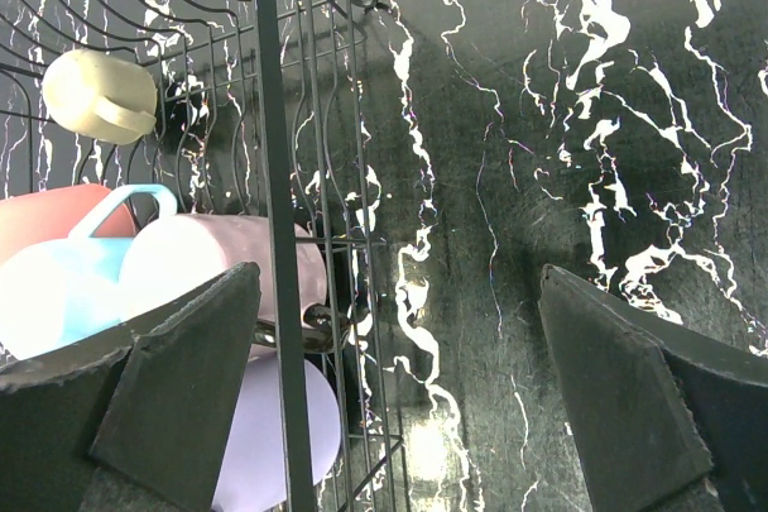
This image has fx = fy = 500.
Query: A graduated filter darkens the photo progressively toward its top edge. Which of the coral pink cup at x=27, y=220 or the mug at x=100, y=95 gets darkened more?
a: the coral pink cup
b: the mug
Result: b
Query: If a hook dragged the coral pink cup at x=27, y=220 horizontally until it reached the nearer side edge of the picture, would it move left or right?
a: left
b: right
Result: a
